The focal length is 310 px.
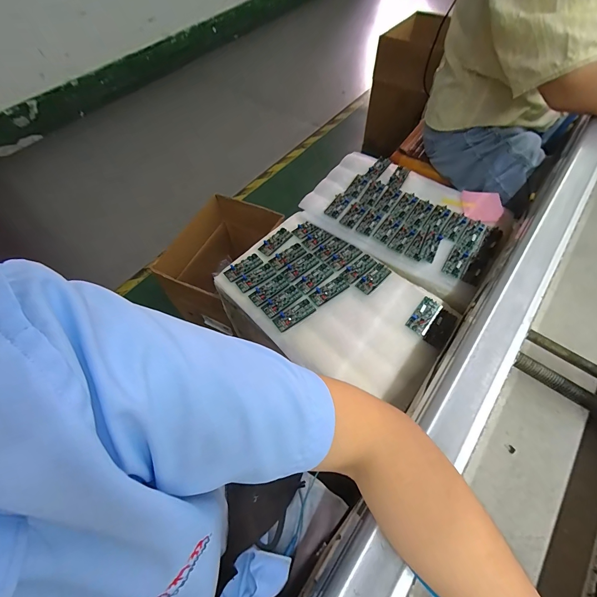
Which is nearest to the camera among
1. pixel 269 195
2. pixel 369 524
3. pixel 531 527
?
pixel 369 524

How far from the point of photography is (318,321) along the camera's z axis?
59.9 cm

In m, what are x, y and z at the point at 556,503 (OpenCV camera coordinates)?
(0.291, 0.231, 0.348)

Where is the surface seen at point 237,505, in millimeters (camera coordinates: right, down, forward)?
(-70, 241, 359)

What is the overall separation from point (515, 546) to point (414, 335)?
319 mm

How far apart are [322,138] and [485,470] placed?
1.960m

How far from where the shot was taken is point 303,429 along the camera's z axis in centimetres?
18.7

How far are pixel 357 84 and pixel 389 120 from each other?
932mm

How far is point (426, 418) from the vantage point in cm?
29.4

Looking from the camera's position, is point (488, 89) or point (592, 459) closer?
point (592, 459)

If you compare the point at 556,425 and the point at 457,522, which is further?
the point at 556,425

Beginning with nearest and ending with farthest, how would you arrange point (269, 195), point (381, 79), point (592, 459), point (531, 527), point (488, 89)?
point (531, 527)
point (592, 459)
point (488, 89)
point (381, 79)
point (269, 195)

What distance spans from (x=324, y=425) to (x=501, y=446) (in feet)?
1.025

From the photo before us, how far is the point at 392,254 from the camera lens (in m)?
0.669

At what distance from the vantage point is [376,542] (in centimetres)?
24.4

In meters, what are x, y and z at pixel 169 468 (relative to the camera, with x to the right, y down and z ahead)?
(-0.059, 0.078, 0.140)

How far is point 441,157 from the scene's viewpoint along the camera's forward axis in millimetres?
873

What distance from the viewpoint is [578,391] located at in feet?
1.237

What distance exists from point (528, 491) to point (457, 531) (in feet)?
0.766

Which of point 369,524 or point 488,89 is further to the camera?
point 488,89

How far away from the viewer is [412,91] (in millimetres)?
1599

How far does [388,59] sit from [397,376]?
60.45 inches

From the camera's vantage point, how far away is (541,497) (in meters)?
0.349
